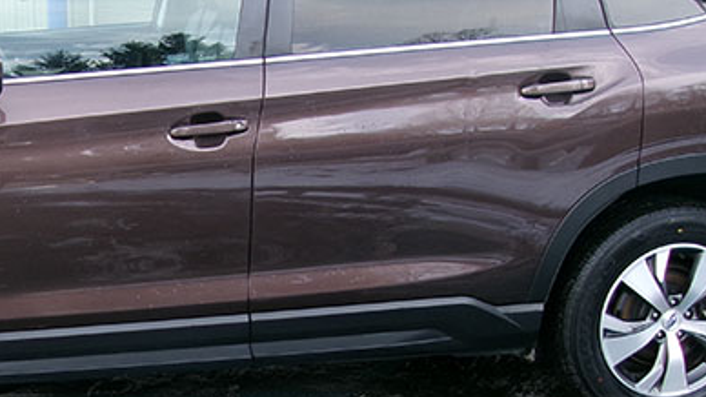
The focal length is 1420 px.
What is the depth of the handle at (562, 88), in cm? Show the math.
Endpoints: (519, 90), (595, 86)
Physical size: about 22.4 cm
Size in pixels = sqrt((595 - 519)^2 + (90 - 86)^2) = 76 px
Depth = focal length * physical size / size in pixels = 1420 * 22.4 / 76 = 418.5 cm
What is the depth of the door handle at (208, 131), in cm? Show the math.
Endpoints: (168, 131), (247, 131)
Physical size: about 22.6 cm
Size in pixels = 247 - 168 = 79 px
Depth = focal length * physical size / size in pixels = 1420 * 22.6 / 79 = 406.2 cm
